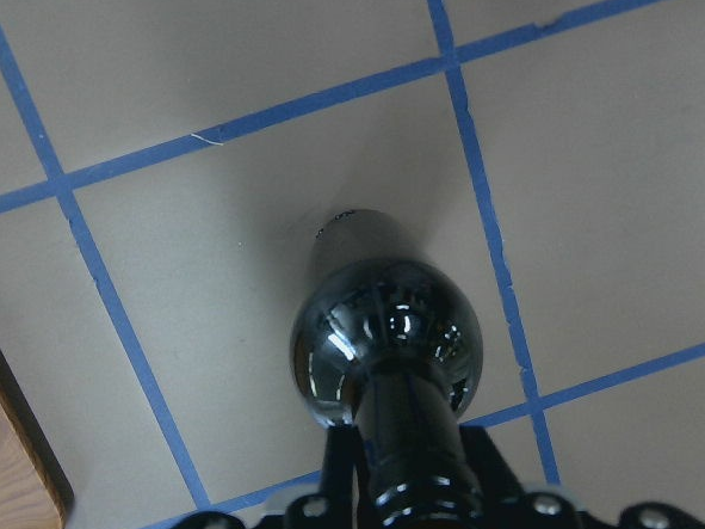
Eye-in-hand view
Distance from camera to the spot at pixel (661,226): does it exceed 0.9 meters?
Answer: Nope.
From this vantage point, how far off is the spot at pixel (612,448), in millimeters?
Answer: 398 millimeters.
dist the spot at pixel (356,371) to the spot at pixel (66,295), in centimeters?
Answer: 23.8 centimeters.
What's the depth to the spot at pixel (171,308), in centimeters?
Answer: 35.1 centimeters.
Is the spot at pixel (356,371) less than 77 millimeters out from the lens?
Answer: Nope.
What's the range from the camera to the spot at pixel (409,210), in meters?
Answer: 0.346 meters.
